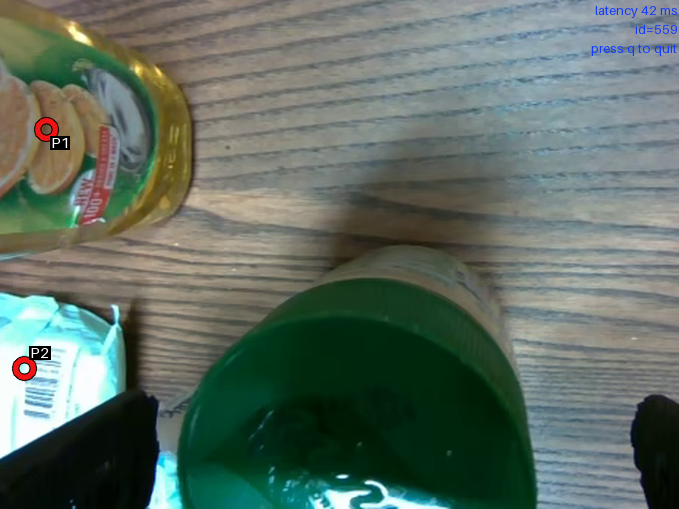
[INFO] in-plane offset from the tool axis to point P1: 8 cm to the left, 5 cm up
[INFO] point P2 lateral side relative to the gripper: Left
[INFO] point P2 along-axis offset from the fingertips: 5 cm
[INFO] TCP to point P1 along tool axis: 4 cm
